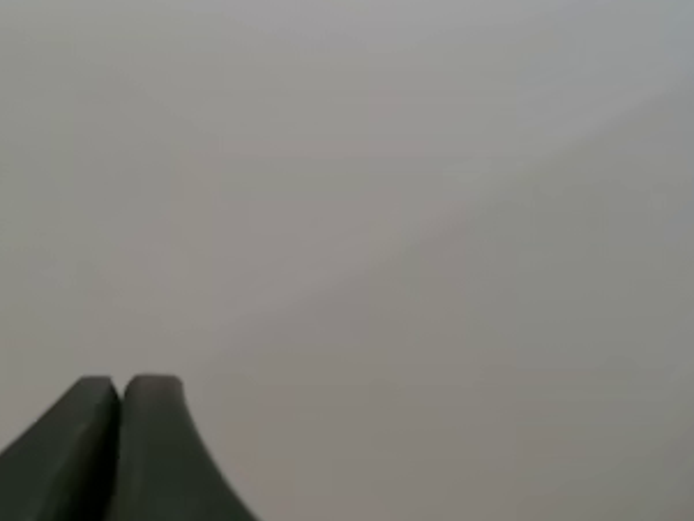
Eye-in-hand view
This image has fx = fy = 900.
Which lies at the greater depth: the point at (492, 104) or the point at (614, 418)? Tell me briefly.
The point at (614, 418) is more distant.
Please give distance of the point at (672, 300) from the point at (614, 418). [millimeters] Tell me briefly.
It's about 86 millimeters.
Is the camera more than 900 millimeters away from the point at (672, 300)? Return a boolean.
false
